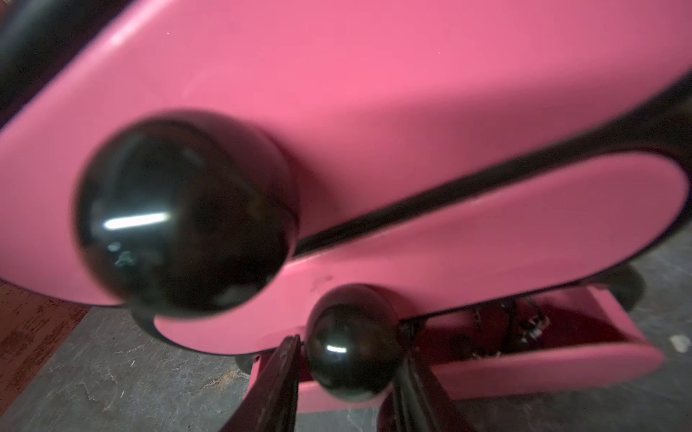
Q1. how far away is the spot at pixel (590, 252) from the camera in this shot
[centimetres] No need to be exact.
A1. 7 cm.

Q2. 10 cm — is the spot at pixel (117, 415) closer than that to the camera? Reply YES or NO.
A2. NO.

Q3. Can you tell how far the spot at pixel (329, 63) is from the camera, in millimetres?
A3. 42 mm.

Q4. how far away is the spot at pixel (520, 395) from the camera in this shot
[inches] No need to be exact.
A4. 5 in.

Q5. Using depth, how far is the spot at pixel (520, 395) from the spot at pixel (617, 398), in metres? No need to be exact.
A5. 0.04 m.

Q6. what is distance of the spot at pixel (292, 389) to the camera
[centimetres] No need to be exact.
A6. 8 cm.

